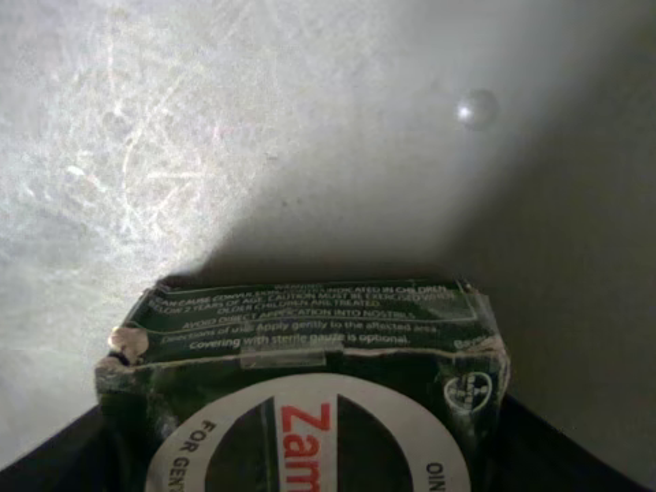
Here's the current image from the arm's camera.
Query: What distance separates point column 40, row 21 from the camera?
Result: 66 mm or so.
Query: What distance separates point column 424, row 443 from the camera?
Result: 69 mm or so.
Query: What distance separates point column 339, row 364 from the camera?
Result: 65 mm or so.
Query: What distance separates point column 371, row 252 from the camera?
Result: 83 mm or so.
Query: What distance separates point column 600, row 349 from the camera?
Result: 92 mm or so.
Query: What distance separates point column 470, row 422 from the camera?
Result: 68 mm or so.
